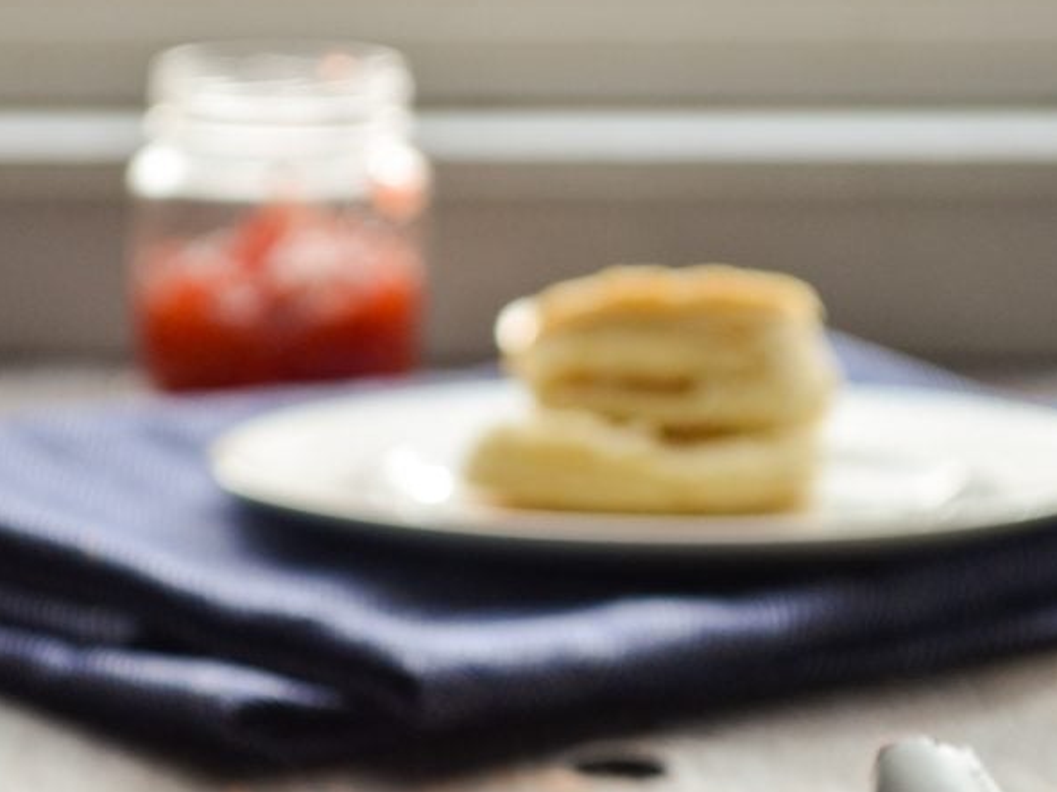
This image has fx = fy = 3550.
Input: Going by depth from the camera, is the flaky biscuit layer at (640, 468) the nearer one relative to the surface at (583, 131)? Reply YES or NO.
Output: YES
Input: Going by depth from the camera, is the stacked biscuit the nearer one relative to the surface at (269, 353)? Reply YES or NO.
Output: YES
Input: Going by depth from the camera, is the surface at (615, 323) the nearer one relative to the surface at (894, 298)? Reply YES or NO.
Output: YES
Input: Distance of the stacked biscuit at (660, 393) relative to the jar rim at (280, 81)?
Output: approx. 23.4 centimetres
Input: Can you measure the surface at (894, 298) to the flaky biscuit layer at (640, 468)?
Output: approx. 33.7 centimetres
